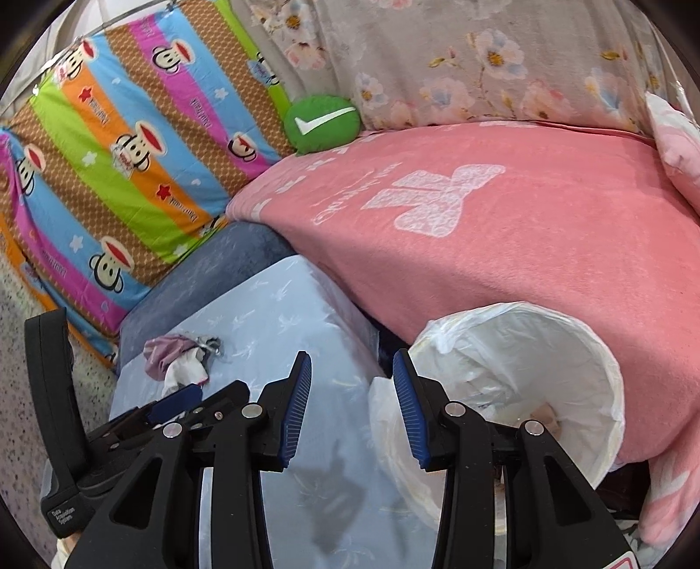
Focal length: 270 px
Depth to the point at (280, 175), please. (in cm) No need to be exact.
101 cm
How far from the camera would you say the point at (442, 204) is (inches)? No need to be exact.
17 in
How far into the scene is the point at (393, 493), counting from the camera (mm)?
198 mm
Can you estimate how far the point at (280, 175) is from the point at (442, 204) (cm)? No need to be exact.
81 cm
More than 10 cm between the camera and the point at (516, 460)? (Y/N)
N
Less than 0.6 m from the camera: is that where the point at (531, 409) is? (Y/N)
Y
